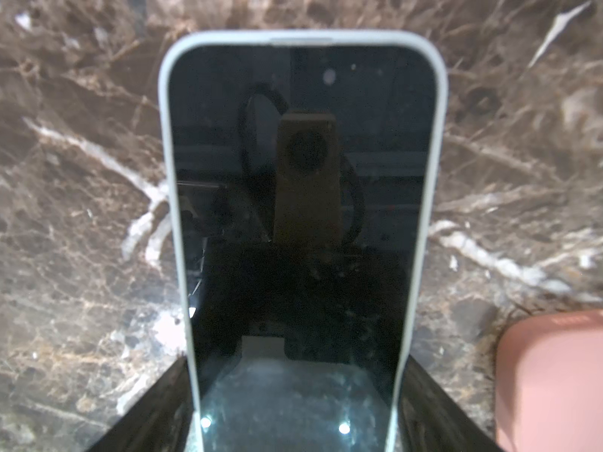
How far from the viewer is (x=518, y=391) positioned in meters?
0.093

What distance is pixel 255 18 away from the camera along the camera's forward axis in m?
0.071

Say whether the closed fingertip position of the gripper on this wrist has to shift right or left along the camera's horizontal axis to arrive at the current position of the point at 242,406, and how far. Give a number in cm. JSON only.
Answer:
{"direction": "left", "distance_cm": 1.9}

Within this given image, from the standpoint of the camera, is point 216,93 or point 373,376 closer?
point 216,93

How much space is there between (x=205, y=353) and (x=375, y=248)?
0.066 metres

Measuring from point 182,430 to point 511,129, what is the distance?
0.137 meters

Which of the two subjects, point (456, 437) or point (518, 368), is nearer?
point (456, 437)

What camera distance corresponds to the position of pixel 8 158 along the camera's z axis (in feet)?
0.264

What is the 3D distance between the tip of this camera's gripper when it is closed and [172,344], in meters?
0.049

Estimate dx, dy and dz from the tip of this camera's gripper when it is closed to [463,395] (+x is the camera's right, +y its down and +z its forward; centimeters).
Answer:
(6.5, 1.2, 0.6)

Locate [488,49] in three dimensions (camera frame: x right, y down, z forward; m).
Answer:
(0.052, -0.046, 0.073)

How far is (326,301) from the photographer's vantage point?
0.081 m

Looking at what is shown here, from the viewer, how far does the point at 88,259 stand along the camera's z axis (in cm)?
8.9

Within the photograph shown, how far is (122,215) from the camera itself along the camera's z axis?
3.34 inches

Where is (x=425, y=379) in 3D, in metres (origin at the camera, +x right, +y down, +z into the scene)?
(0.038, 0.044, 0.079)

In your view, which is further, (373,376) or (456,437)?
(373,376)

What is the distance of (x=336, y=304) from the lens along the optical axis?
0.081 meters

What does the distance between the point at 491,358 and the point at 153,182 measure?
135 mm

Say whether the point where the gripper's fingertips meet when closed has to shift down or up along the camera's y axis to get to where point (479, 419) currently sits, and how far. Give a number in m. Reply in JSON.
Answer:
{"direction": "down", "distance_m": 0.022}

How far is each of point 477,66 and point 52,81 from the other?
4.98 inches

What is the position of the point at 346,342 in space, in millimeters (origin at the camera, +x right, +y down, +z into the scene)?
(15, 36, 85)

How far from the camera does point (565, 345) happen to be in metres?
0.090

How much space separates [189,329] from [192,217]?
0.036 m

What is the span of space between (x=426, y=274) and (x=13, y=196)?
0.144m

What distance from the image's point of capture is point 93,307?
0.093 m
